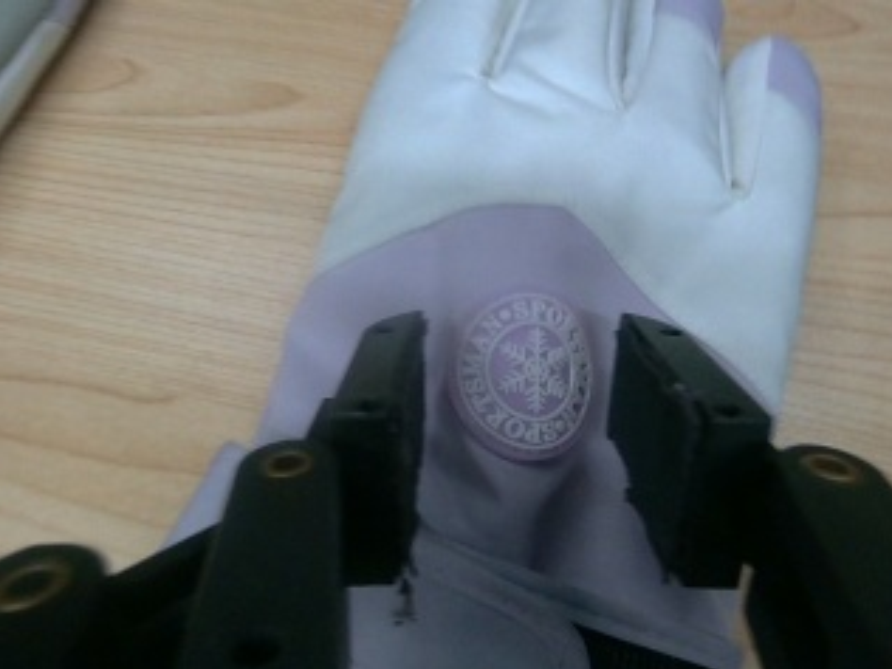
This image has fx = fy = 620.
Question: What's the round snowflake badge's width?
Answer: 1 inch

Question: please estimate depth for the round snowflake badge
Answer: 4 inches

